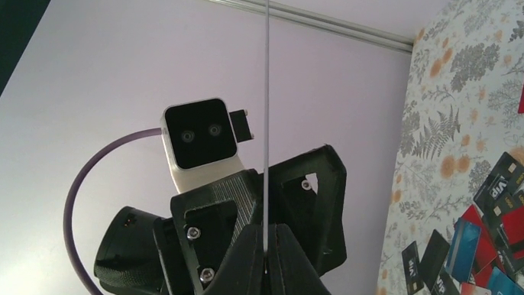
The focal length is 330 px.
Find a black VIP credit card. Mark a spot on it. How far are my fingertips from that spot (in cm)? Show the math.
Where the fingertips would meet: pixel (270, 241), depth ≈ 9.5 cm
Black VIP credit card: pixel (509, 173), depth ≈ 42.5 cm
Forward = object depth - fingertip depth = 42.5 - 9.5 = 33.0 cm
Right of the fingertips ≈ 31.8 cm
Down from the fingertips ≈ 3.0 cm
Straight-line distance = sqrt(forward^2 + right^2 + down^2) = sqrt(33.0^2 + 31.8^2 + 3.0^2) = 45.9 cm
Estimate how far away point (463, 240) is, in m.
0.476
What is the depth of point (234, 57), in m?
0.836
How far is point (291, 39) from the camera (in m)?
0.865
